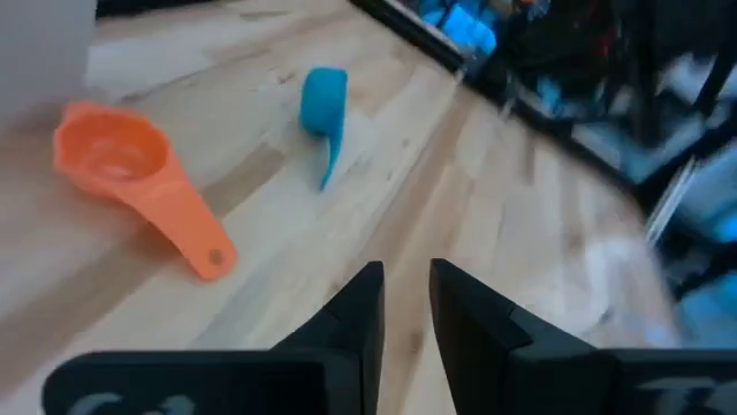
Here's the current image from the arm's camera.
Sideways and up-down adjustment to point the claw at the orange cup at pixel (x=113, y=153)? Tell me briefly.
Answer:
Adjust 18.5 centimeters to the left and 0.7 centimeters up.
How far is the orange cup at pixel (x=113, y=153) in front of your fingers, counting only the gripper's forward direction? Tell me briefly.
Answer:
15.0 centimeters from the fingertips.
